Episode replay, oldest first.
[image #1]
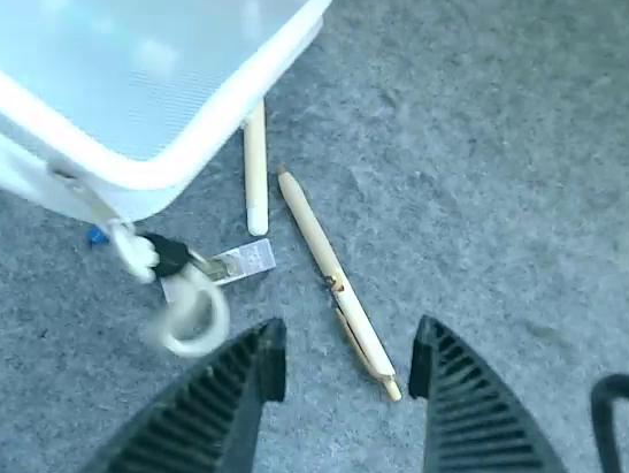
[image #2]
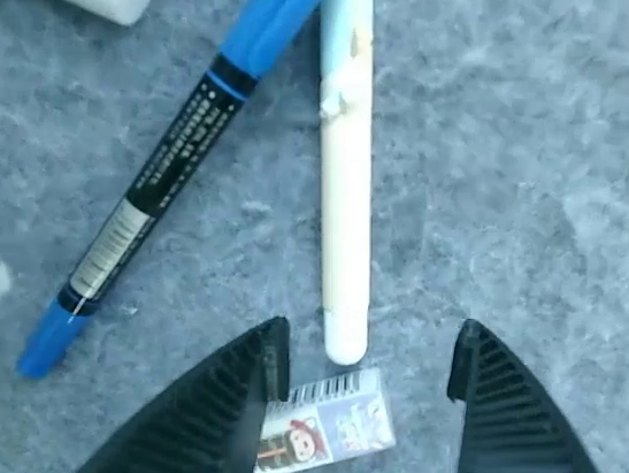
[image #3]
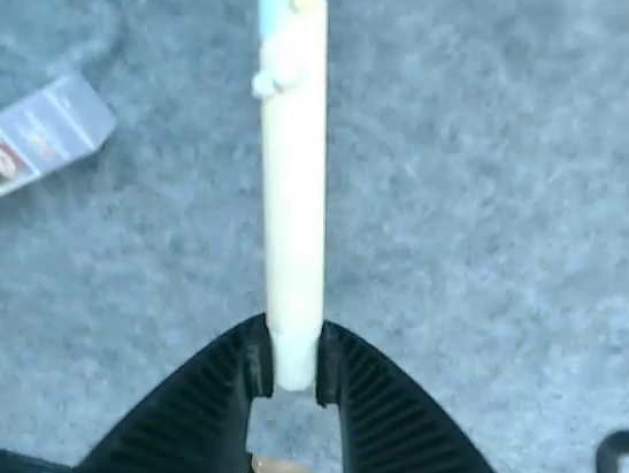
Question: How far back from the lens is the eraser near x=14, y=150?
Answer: Around 5 inches

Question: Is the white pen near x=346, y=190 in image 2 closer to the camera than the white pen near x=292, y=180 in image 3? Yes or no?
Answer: No

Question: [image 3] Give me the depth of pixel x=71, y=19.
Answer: Around 5 inches

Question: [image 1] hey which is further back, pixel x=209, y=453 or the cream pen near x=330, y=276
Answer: The cream pen near x=330, y=276

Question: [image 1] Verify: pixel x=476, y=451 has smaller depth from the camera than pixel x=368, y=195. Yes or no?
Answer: Yes

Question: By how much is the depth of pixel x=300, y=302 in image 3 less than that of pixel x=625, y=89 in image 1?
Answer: 8 inches

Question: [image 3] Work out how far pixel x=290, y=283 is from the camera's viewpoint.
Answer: Around 5 inches

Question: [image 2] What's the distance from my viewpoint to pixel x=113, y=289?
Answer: Around 6 inches

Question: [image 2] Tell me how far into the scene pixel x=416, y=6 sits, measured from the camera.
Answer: Around 5 inches

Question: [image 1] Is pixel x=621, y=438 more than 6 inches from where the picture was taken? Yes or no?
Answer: Yes

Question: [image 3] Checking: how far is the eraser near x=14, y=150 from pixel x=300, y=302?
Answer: Around 3 inches

